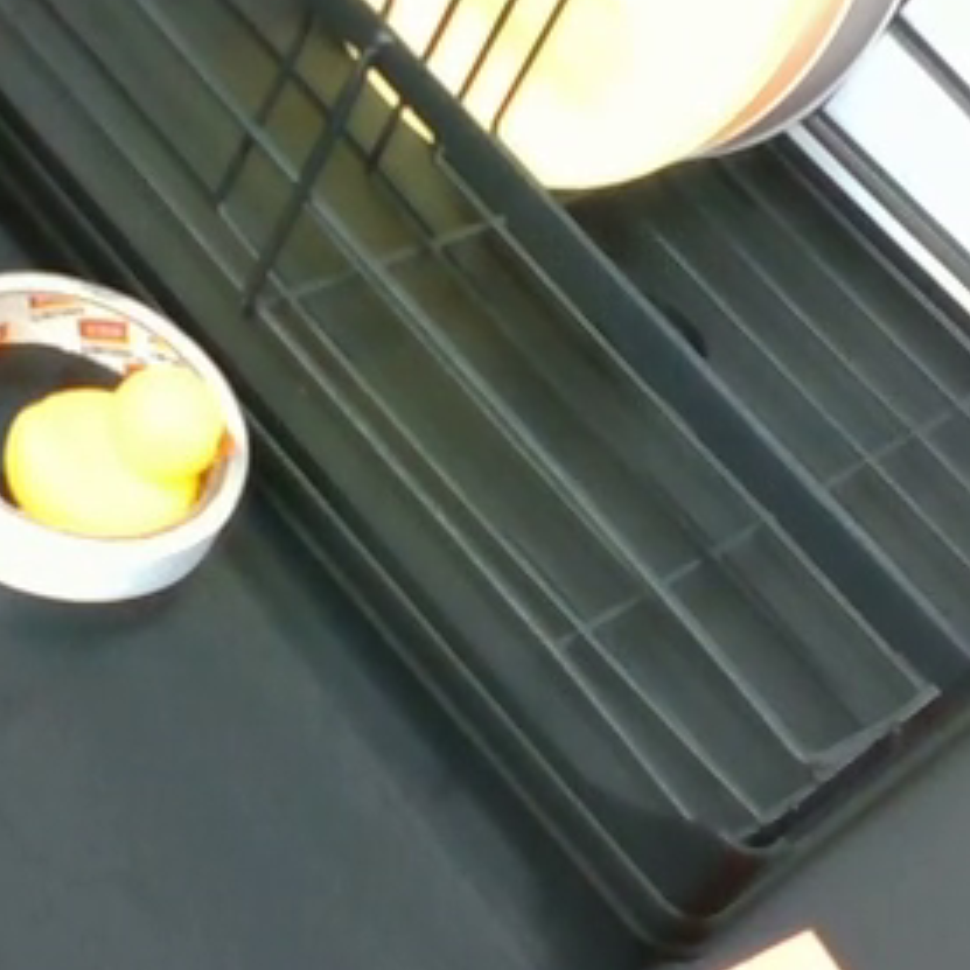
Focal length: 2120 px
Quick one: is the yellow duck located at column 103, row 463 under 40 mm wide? Nope.
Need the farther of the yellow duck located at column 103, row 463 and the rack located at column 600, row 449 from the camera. The rack.
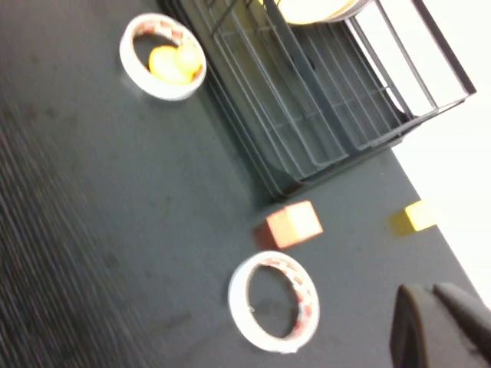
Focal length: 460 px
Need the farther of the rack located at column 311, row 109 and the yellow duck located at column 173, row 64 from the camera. The rack.
